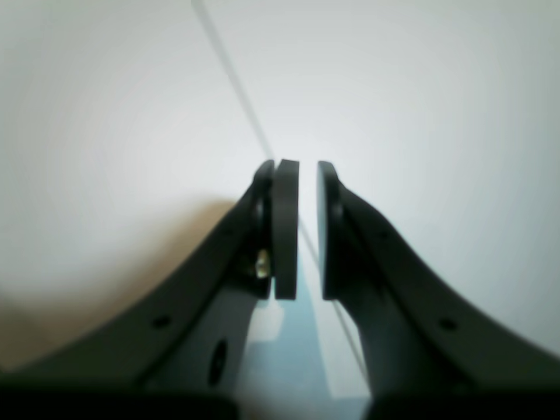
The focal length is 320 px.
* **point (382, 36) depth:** 7.5 inches
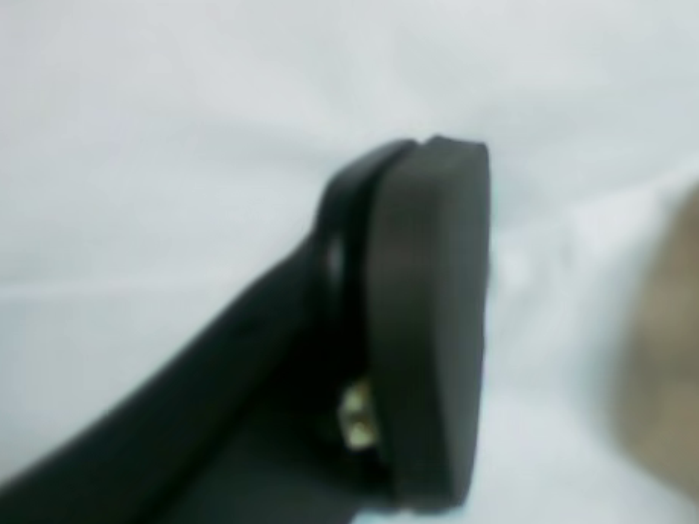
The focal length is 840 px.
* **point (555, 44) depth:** 4.5 inches
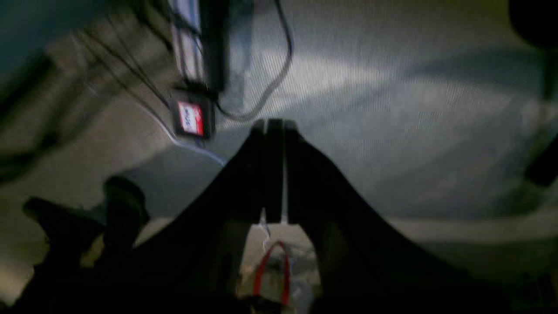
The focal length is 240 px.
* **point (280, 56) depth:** 9.6 inches
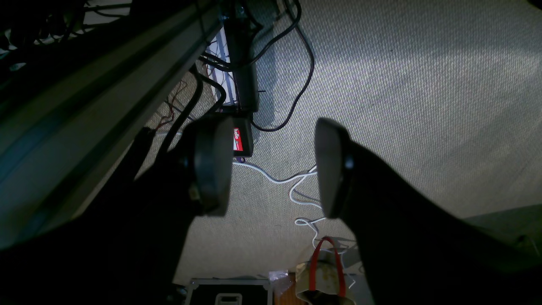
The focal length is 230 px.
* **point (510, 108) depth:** 25.1 inches
